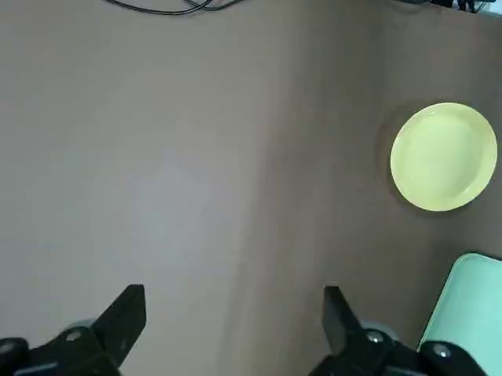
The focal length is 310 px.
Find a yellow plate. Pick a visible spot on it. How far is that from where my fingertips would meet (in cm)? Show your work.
Where the fingertips would meet: pixel (236, 290), depth ≈ 15.6 cm
Yellow plate: pixel (444, 157), depth ≈ 53.4 cm
Forward = object depth - fingertip depth = 53.4 - 15.6 = 37.8 cm
Right of the fingertips ≈ 34.8 cm
Down from the fingertips ≈ -11.3 cm
Total distance = sqrt(forward^2 + right^2 + down^2) = sqrt(37.8^2 + 34.8^2 + (-11.3)^2) = 52.6 cm
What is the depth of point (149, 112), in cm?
51.7
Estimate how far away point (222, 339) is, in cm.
57.8
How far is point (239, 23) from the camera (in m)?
0.499
